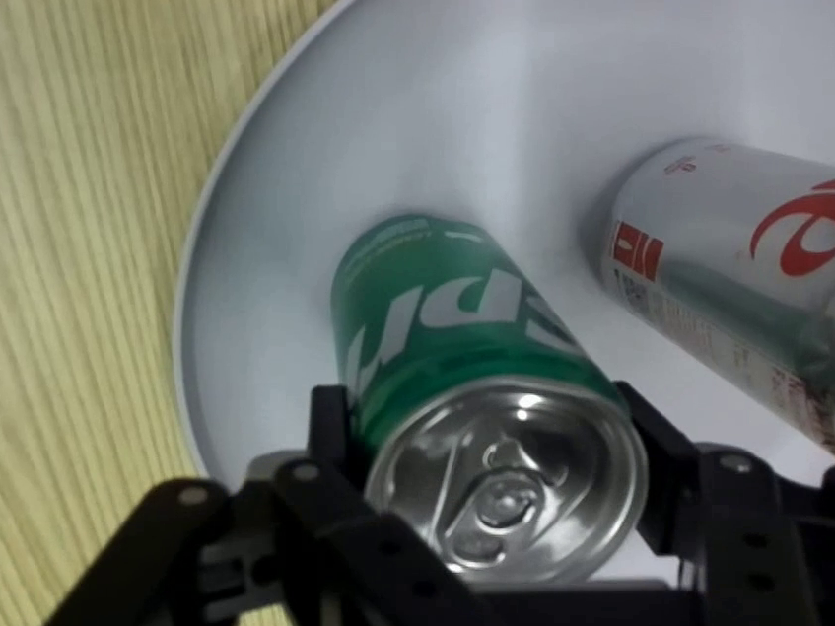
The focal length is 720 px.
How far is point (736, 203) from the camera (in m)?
0.171
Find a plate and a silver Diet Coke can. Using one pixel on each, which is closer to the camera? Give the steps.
Plate: pixel (475, 111), depth ≈ 20.6 cm
Silver Diet Coke can: pixel (782, 259), depth ≈ 15.2 cm
Compare the depths: 15.2 < 20.6
Closer to the camera: silver Diet Coke can
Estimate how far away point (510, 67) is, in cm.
20.1
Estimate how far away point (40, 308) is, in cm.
21.9
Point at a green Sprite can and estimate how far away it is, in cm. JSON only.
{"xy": [497, 437], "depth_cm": 13.6}
